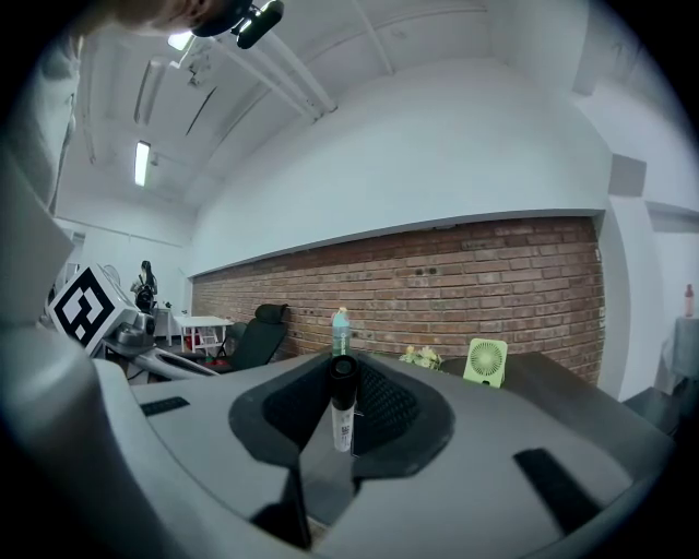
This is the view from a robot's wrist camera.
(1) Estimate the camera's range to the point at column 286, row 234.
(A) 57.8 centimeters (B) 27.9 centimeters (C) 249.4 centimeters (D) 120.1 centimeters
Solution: D
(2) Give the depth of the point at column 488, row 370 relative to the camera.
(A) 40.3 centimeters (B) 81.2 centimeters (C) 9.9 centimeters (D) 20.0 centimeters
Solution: A
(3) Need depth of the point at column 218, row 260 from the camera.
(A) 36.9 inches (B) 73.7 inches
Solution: B
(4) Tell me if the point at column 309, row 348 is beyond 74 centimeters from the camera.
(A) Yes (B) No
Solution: A
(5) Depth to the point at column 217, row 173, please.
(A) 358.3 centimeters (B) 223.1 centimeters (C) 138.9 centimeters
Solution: B
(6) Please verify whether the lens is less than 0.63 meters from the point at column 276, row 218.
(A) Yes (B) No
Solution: B
